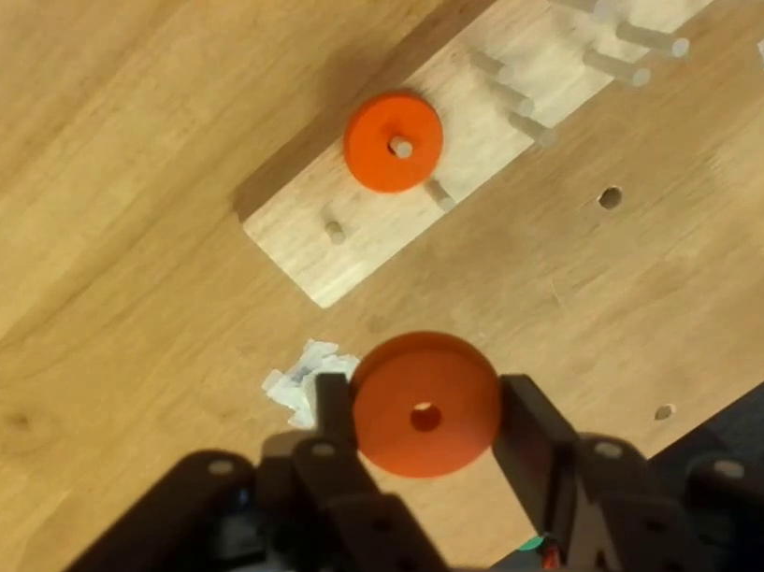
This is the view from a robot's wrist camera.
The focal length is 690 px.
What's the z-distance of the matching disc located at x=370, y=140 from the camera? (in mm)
~252mm
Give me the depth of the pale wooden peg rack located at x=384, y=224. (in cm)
~28.0cm
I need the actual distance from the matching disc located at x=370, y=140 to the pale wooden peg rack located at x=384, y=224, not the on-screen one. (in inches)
~1.6in
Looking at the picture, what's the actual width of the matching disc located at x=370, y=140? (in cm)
~3.7cm
